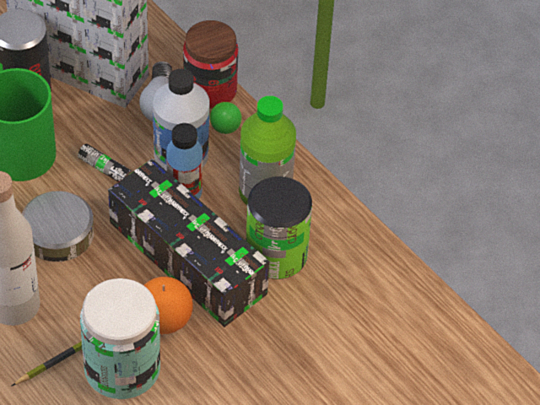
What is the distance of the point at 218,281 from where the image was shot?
2.074m

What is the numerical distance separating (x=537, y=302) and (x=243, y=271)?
123.2cm

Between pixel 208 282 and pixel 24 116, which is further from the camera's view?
pixel 24 116

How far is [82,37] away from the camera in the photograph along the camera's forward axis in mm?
2242

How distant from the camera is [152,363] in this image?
2025mm

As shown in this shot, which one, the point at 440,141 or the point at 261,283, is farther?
the point at 440,141

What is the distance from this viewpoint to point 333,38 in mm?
3563

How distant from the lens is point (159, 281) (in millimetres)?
2084

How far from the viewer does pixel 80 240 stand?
2.148m

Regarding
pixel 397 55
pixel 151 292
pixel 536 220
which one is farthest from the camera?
pixel 397 55

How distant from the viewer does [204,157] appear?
2247 millimetres

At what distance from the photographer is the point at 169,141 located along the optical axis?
7.218 feet

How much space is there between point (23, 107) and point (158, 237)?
10.65 inches

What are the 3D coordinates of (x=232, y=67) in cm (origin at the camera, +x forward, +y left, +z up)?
(226.6, 4.6, 16.6)

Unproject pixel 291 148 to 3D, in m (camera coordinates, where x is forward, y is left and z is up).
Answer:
(2.145, -0.025, 0.064)

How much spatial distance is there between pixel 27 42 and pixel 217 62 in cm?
23.1

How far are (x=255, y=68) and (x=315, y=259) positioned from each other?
4.490ft
